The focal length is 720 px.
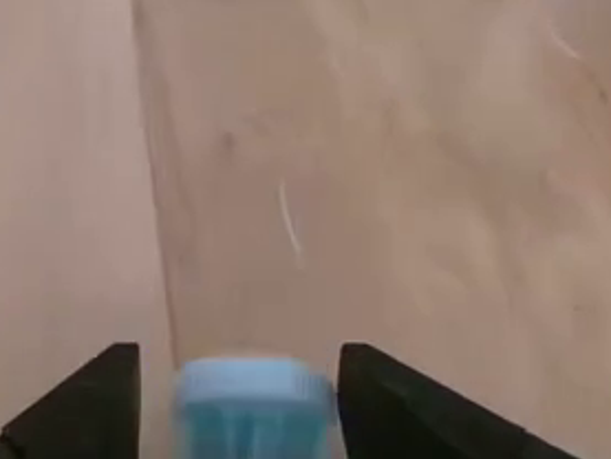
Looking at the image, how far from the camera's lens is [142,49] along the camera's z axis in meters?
0.175

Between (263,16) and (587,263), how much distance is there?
96mm

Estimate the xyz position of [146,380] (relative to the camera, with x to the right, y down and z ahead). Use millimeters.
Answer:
(-29, 28, 128)

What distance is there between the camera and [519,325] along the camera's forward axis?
143mm

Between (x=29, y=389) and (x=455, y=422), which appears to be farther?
(x=29, y=389)

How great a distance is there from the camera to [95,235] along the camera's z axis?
14.4cm

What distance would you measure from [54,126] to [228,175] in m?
0.043

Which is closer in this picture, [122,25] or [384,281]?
[384,281]

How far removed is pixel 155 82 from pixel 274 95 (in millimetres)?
29

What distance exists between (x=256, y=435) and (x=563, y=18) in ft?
0.454

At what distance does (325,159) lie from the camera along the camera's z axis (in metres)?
0.161

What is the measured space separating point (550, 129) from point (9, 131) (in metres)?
0.123

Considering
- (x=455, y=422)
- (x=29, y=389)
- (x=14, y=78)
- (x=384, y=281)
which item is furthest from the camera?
(x=14, y=78)

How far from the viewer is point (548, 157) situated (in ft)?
0.546

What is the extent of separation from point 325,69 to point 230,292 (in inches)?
2.57

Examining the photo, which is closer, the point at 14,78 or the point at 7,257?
the point at 7,257

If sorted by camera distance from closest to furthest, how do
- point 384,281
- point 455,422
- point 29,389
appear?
point 455,422, point 29,389, point 384,281

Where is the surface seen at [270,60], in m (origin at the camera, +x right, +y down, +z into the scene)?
(-0.009, -0.041, 0.176)

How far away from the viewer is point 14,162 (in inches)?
6.00

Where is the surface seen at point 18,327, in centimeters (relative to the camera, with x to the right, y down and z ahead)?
(-5.5, 1.9, 13.1)

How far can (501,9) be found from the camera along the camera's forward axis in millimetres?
193

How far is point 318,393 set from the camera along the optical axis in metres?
0.115

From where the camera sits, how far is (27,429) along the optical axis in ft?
0.231
